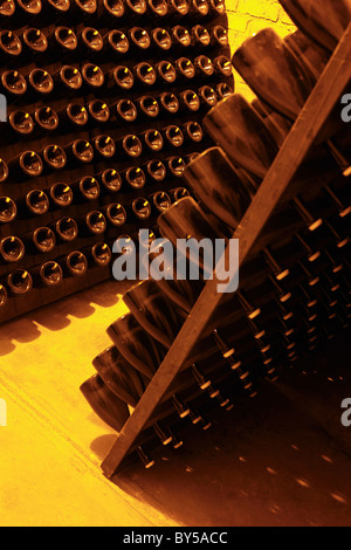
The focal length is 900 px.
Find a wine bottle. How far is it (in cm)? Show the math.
Location: (26, 165)
Edge pixels: (9, 171), (41, 160)
Apparent size = sqrt((41 - 9)^2 + (171 - 160)^2) = 34 px
True size: about 11.0 cm
Distance = focal length * true size / apparent size = 900 * 11.0 / 34 = 291.2 cm
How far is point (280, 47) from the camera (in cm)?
186.1
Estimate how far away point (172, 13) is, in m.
3.46
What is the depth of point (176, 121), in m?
3.63
